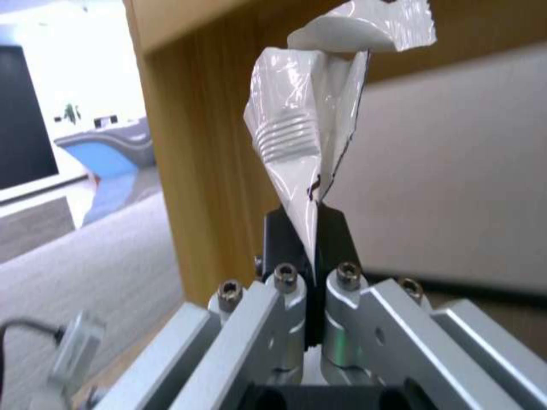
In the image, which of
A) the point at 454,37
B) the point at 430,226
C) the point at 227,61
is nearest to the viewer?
the point at 454,37

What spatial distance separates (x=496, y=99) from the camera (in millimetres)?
775

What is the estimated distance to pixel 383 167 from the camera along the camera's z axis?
0.996m

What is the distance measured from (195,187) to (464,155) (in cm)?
80.5

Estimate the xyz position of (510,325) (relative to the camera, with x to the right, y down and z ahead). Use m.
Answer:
(0.723, 0.278, 0.835)

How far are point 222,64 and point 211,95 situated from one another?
0.076m

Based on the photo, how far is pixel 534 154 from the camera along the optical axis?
76.3cm

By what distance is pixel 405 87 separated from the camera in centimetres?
88.3

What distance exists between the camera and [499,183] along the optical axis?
82.1cm

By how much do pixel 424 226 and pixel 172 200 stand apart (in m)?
0.842

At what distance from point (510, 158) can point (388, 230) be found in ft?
1.306

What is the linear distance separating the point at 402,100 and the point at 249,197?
22.16 inches

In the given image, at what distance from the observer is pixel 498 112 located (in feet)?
2.557

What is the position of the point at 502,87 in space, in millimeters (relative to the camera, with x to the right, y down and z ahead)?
(635, -243, 761)

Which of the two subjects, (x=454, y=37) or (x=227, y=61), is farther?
(x=227, y=61)

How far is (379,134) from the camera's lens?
3.189ft

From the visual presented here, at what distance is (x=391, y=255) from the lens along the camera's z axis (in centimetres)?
106.1

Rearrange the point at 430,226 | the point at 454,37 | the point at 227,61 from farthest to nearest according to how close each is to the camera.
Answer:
the point at 430,226 → the point at 227,61 → the point at 454,37

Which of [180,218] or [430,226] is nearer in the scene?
[180,218]

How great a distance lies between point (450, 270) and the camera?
958 mm

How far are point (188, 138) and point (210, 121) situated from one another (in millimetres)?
74

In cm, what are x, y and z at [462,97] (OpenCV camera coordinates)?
(56.1, -23.8, 81.3)
